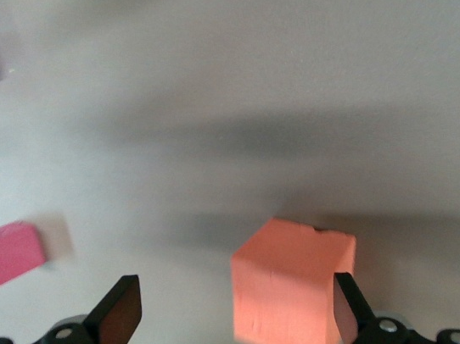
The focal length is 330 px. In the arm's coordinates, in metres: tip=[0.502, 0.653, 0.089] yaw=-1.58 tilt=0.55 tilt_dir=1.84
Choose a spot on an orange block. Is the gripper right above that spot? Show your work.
Orange block: pixel (284, 267)
Going straight down, the gripper lands at: (305, 215)
Error right in the image ~ 0.010 m (measured in the arm's xy plane; from this camera angle, the point appears left of the landing spot)
Error up in the image ~ -0.008 m
Image right, in the arm's axes = (cos(yaw), sin(yaw)) = (cos(-1.58), sin(-1.58)) = (-0.009, -1.000)
Image up, in the arm's axes = (-sin(yaw), cos(yaw)) = (1.000, -0.009)
Move = error right * image right + error up * image up = 0.010 * (-0.009, -1.000) + (-0.008) * (1.000, -0.009) = (-0.008, -0.010) m
New position = tip + move = (0.502, 0.653) + (-0.008, -0.010) = (0.494, 0.643) m
Distance to move = sqrt((-0.008)**2 + (-0.010)**2) = 0.013 m
Lined up (within 0.02 m)? 0.013 < 0.02, so yes
